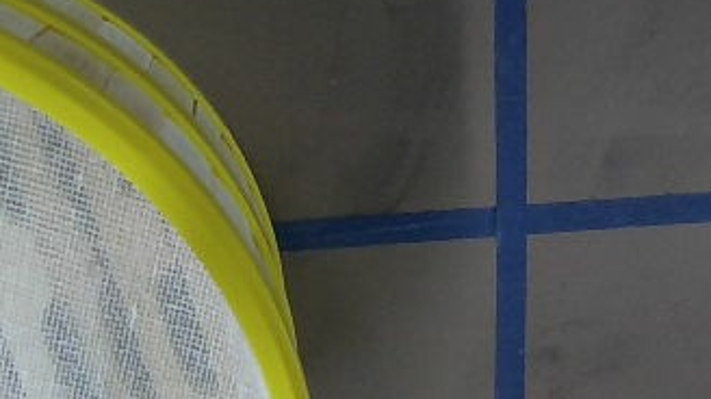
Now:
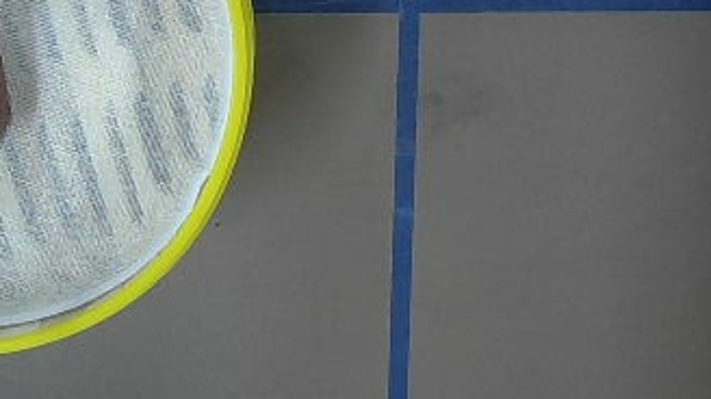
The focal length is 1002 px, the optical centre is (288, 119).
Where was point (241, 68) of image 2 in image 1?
out of view
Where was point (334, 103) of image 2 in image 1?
[404, 370]
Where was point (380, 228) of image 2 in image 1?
out of view
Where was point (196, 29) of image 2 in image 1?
[207, 391]
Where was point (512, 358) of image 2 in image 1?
out of view
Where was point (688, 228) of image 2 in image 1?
out of view
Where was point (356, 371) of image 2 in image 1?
out of view
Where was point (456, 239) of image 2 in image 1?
out of view
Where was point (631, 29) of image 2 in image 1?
out of view
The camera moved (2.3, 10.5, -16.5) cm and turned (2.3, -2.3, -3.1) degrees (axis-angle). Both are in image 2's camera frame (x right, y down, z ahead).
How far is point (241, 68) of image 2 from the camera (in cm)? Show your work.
In image 1: out of view, so can't triangulate
Estimated depth ≈ 36.3 cm
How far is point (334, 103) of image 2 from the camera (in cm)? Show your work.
In image 1: (404, 370)
Lens distortion: small
Corrected for the turn = (404, 370) rotated by (-2.3, 2.3, 3.1) degrees = (431, 422)
Parallax in y = 422 - 103 = 319 px
Pixels from centre = 422 - 119 = 303 px
Depth = (focal length · move down - pixels from centre · move ahead) / parallax = (1002 · 10.5 - 303 · (-16.5)) / 319 = (10521 - (-4999.5)) / 319 = 15520.5 / 319 = 48.7 cm
